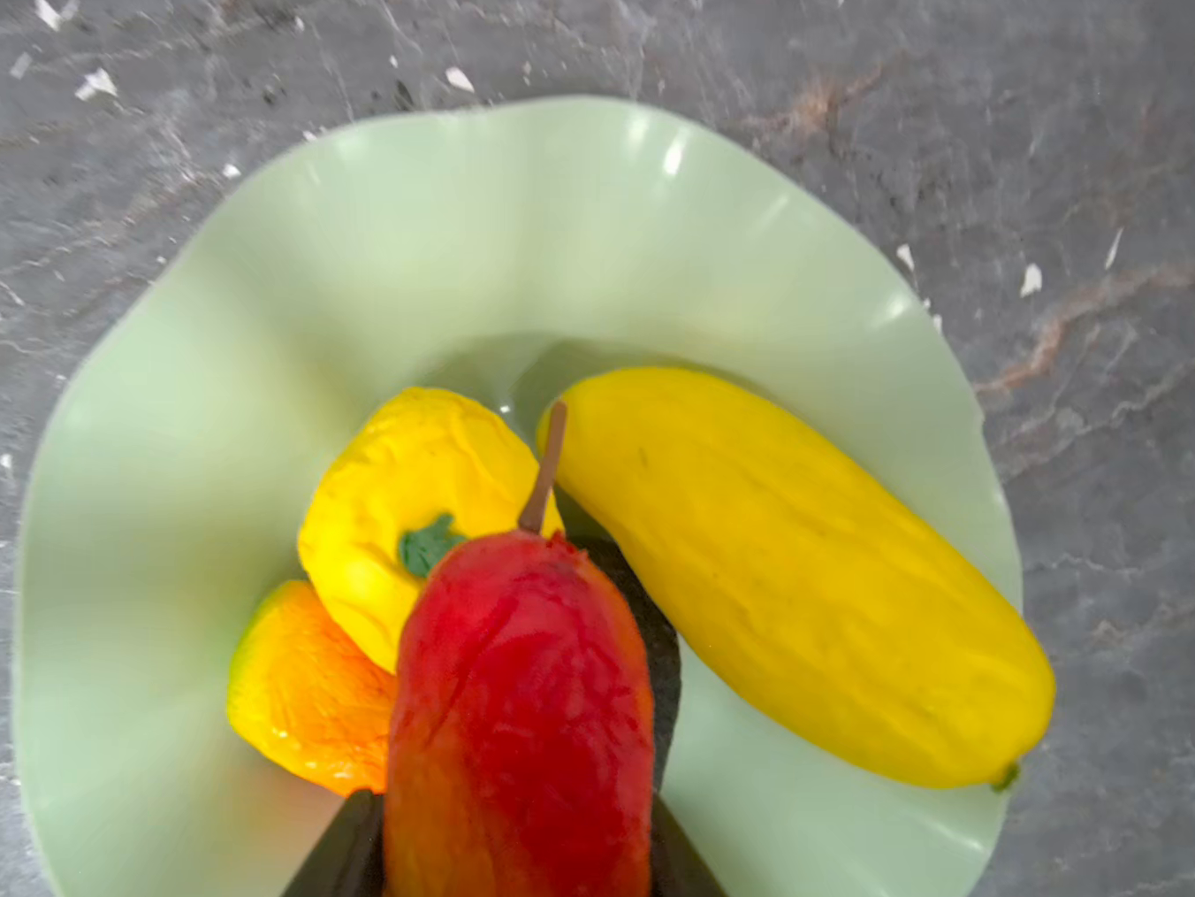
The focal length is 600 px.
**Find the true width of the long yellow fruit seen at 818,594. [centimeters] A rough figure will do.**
5 centimeters

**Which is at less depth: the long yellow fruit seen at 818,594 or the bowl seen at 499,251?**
the long yellow fruit

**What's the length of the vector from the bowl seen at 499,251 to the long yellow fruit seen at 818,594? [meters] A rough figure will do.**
0.10 meters

